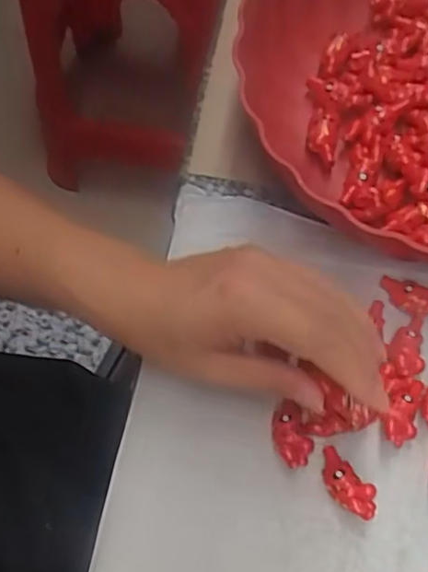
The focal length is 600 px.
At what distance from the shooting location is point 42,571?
362 mm

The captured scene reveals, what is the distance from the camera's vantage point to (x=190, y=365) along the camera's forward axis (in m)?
0.273

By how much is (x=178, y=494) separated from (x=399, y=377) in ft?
0.429

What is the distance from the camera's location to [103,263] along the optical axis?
0.983 ft

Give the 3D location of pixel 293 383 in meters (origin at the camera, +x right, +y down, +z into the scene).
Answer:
(0.037, 0.046, 0.270)

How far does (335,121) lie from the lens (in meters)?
0.385

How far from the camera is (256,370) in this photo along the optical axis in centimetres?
27.1

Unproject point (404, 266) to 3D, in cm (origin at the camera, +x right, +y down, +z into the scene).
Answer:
(11.0, -0.7, 35.1)

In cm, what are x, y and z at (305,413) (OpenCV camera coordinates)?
(4.8, 6.8, 30.6)

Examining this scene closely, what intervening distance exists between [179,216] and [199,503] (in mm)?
169

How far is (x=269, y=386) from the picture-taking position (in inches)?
10.80

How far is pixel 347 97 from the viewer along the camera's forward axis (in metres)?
0.396

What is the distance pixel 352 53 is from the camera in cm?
41.9

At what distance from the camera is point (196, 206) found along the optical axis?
370 millimetres
